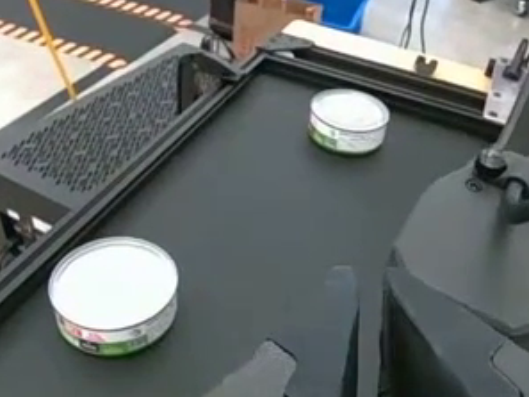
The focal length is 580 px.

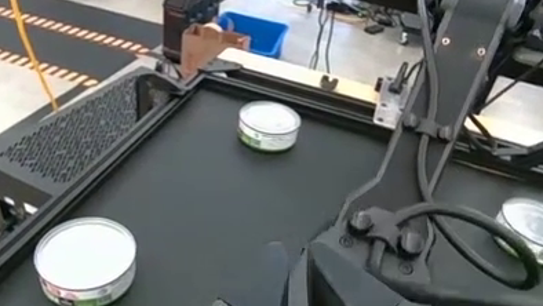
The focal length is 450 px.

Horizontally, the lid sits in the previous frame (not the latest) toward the left.
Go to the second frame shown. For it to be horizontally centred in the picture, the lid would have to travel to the right.
